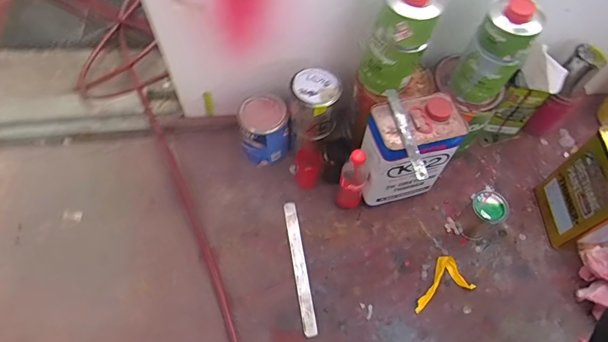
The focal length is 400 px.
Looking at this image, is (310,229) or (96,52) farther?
(96,52)

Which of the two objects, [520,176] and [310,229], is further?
[520,176]

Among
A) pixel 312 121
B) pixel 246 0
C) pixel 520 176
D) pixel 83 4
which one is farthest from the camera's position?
pixel 83 4

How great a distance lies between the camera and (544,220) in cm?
90.7

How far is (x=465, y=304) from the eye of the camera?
2.654ft

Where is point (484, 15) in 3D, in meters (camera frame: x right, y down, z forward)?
(0.332, -0.286, 0.717)

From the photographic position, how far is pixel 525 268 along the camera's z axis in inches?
33.53

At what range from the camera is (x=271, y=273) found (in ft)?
2.723

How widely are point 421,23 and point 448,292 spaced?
0.541 metres

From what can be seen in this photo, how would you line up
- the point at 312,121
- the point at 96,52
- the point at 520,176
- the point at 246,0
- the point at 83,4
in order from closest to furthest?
the point at 246,0, the point at 312,121, the point at 520,176, the point at 96,52, the point at 83,4

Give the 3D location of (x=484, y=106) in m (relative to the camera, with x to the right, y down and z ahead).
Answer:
(0.392, -0.139, 0.844)

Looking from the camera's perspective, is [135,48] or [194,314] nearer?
[194,314]

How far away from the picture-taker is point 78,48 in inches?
44.03

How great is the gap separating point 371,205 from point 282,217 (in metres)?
0.203

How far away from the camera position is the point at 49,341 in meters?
0.764

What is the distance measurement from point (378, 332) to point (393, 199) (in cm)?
28.9

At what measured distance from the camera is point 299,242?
2.843 ft

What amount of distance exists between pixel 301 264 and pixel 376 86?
1.323 ft

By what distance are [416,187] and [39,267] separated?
79.7 centimetres

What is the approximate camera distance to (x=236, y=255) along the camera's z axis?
2.763 feet

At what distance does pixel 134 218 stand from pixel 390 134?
577 mm

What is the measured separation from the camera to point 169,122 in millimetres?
1032

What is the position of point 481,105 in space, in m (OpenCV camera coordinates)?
(0.385, -0.142, 0.841)
